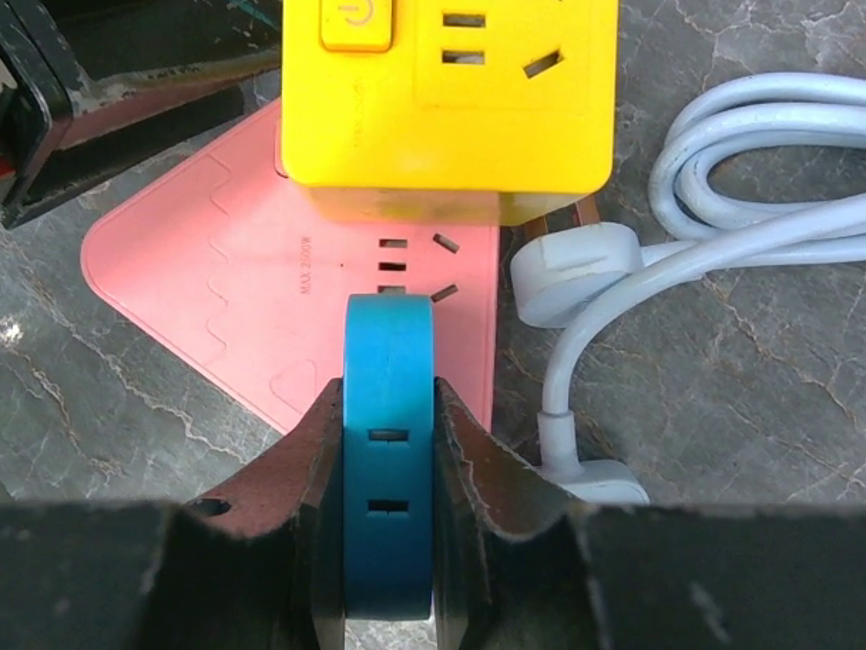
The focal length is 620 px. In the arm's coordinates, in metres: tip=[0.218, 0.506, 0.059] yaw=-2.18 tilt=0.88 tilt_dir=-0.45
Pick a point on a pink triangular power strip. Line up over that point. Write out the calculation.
Pink triangular power strip: at (217, 261)
Going straight down, the gripper lands at: (390, 390)
Gap right in the image ≈ -0.050 m
Gap up in the image ≈ 0.033 m
Image right, in the arm's axes = (cos(yaw), sin(yaw)) = (cos(-2.18), sin(-2.18)) = (-0.572, -0.820)
Image up, in the arm's axes = (-sin(yaw), cos(yaw)) = (0.820, -0.572)
Move = gap right * image right + gap up * image up = -0.050 * (-0.572, -0.820) + 0.033 * (0.820, -0.572) = (0.056, 0.022) m
Goal = tip + move = (0.218, 0.506) + (0.056, 0.022) = (0.274, 0.528) m
Length of the move = sqrt(0.056^2 + 0.022^2) = 0.060 m
Lined up before moving (within 0.02 m)? 0.060 >= 0.02, so no
